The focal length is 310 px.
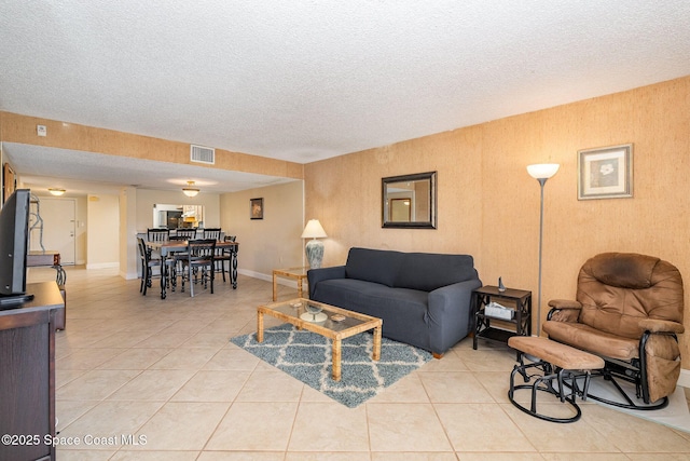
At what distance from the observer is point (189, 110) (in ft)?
10.1

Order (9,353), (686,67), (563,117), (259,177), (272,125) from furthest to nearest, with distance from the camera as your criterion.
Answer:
(259,177)
(272,125)
(563,117)
(686,67)
(9,353)

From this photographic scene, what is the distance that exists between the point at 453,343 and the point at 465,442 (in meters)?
1.23

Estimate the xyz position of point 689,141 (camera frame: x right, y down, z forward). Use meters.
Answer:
(2.57, -0.66, 2.33)

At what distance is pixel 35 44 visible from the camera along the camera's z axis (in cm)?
194

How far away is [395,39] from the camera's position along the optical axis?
1.90 meters

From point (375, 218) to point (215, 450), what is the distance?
11.2 ft

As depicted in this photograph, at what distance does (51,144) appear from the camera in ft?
11.0

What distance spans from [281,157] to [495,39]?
3.85 m

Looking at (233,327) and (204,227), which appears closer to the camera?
(233,327)

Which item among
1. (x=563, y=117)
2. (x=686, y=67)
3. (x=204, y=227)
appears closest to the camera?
(x=686, y=67)

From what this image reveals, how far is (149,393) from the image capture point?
2201 millimetres

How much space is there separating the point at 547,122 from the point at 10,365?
4106 mm

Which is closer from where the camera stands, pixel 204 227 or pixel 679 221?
pixel 679 221

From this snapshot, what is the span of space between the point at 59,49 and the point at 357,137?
9.36ft

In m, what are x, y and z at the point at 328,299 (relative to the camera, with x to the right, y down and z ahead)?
(-0.20, 0.84, 3.82)

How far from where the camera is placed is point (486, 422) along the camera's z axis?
1.90 metres

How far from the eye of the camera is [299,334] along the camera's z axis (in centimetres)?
337

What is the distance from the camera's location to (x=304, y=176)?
18.9 ft

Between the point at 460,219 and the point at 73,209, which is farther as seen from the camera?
the point at 73,209

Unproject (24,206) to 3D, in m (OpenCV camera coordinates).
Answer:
(-1.41, -0.10, 1.37)

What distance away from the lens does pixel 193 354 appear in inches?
112

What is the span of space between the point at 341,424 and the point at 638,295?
7.87 feet
